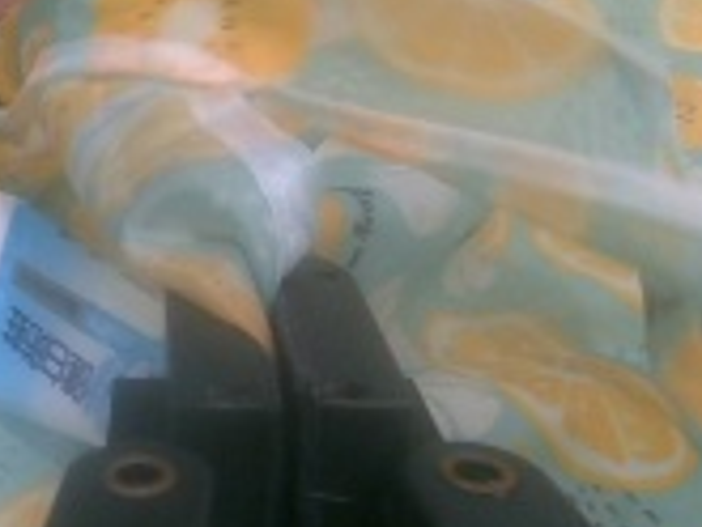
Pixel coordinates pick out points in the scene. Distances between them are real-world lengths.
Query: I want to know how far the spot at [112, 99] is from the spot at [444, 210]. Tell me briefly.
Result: My estimate is 6.2 centimetres.
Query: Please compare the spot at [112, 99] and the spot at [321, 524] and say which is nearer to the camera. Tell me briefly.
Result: the spot at [321, 524]
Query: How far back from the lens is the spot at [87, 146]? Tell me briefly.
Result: The spot at [87, 146] sits about 12.0 centimetres away.
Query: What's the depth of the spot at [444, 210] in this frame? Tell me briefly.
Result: I'd estimate 16.1 centimetres.
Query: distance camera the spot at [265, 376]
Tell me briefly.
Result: Depth: 8.6 centimetres.
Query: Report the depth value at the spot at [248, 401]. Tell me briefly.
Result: It's 8.1 centimetres away.
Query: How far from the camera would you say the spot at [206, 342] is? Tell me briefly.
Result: The depth is 9.1 centimetres.
